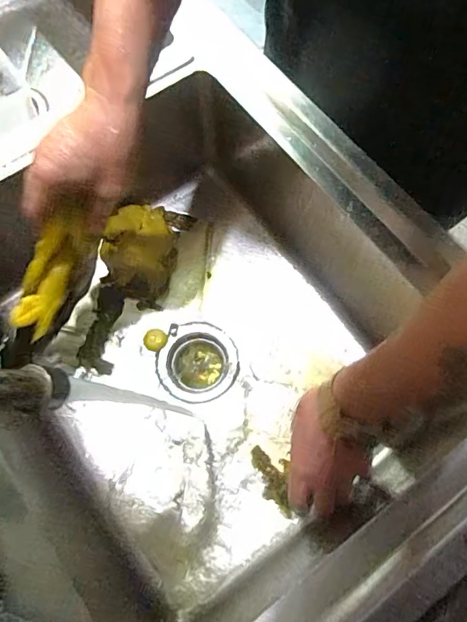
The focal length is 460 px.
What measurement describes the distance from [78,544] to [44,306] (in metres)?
0.281

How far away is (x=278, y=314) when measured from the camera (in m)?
0.677

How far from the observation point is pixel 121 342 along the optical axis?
2.171 feet

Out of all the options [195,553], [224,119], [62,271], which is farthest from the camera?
[224,119]

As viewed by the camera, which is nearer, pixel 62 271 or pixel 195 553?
pixel 62 271

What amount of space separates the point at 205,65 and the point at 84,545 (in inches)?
23.30

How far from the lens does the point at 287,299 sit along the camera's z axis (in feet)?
2.250

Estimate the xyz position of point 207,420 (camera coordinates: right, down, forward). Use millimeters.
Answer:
(-35, 146, 619)

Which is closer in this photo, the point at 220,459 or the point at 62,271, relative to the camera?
the point at 62,271

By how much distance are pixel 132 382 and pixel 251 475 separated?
206mm

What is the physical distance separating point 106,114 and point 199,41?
0.795ft

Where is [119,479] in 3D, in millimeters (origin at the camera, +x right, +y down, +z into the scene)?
(-143, 212, 583)

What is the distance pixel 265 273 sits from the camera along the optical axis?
0.697 m

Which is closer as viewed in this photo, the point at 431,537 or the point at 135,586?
the point at 431,537

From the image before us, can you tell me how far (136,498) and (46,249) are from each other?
32.0cm

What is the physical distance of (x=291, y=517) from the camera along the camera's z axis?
1.869 feet

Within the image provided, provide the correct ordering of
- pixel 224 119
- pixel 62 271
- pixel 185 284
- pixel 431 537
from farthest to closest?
1. pixel 185 284
2. pixel 224 119
3. pixel 62 271
4. pixel 431 537

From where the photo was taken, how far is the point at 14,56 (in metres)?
0.839

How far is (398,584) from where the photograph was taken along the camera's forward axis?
1.240ft

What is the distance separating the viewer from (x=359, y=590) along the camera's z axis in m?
0.378

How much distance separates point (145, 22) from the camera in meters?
0.383

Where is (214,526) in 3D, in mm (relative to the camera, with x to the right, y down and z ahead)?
(-23, 264, 569)

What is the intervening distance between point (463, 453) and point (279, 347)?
0.941 feet
